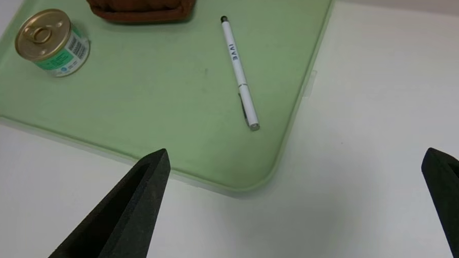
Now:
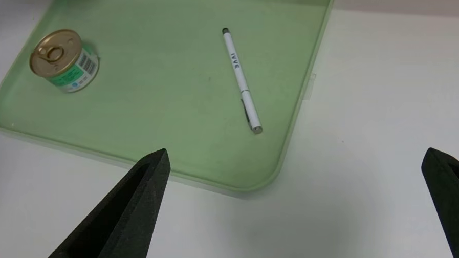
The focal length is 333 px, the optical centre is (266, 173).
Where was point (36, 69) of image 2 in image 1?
[22, 51]
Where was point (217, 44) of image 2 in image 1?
[215, 34]
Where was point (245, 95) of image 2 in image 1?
[243, 90]
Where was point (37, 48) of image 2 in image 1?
[23, 29]
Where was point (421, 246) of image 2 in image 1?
[417, 253]
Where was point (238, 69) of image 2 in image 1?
[236, 61]
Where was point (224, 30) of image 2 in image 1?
[223, 18]
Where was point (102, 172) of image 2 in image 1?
[94, 164]
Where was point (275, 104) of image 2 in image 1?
[274, 100]
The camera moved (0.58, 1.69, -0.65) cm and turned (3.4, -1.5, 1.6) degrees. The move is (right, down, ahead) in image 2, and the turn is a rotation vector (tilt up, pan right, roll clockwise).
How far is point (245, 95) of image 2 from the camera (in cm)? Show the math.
Same point in image 1: (243, 90)
Lens distortion: small
With the camera's turn undone = (243, 90) rotated by (-3.4, 1.5, -1.6) degrees = (250, 111)
Shift in y = 111 − 95 = 16 px
Pixels from centre = 111 − 173 = -62 px
Depth = (focal length × move down − pixels from centre × move ahead) / shift = (333 × 1.69 − (-62) × (-0.65)) / 16 = (562.77 − 40.3) / 16 = 522.47 / 16 = 32.7 cm
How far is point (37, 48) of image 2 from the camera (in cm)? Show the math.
Same point in image 1: (23, 29)
Lens distortion: small
With the camera's turn undone = (23, 29) rotated by (-3.4, 1.5, -1.6) degrees = (38, 61)
Shift in y = 61 − 48 = 13 px
Pixels from centre = 61 − 173 = -112 px
Depth = (focal length × move down − pixels from centre × move ahead) / shift = (333 × 1.69 − (-112) × (-0.65)) / 13 = (562.77 − 72.8) / 13 = 489.97 / 13 = 37.7 cm
